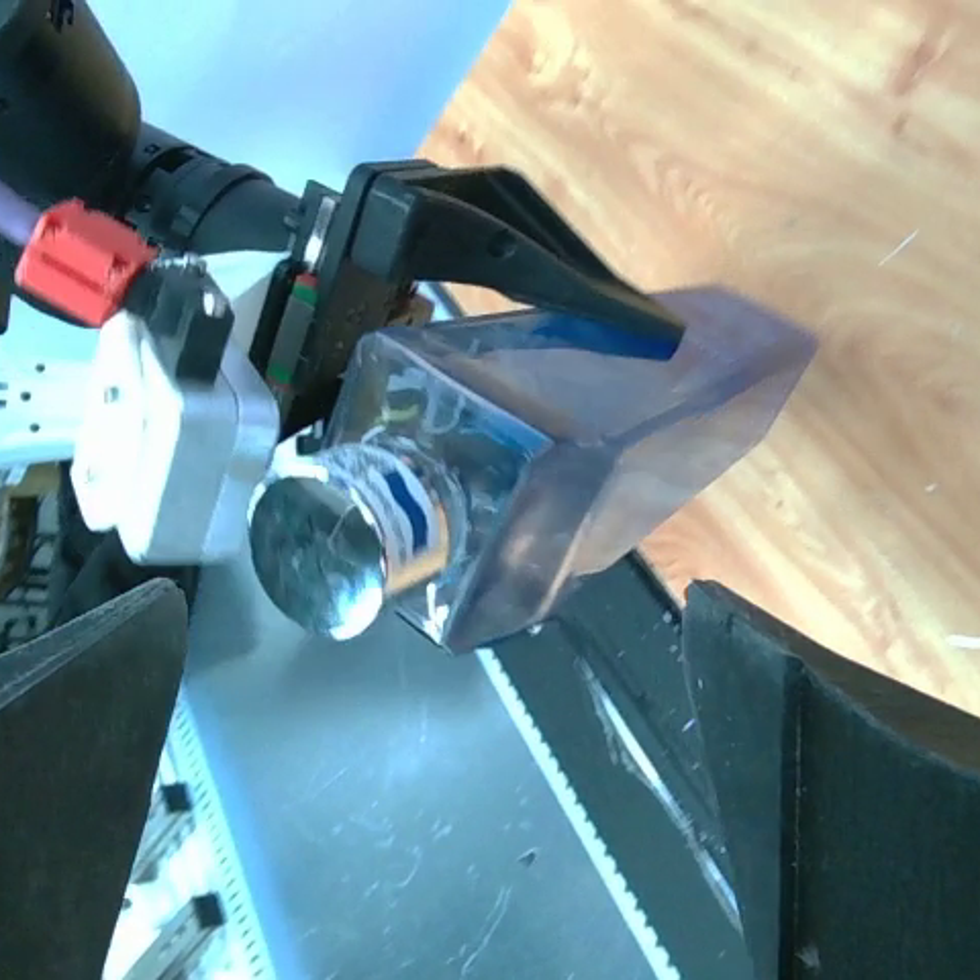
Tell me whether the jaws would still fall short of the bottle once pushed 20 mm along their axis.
yep
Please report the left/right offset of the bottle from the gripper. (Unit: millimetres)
right by 16 mm
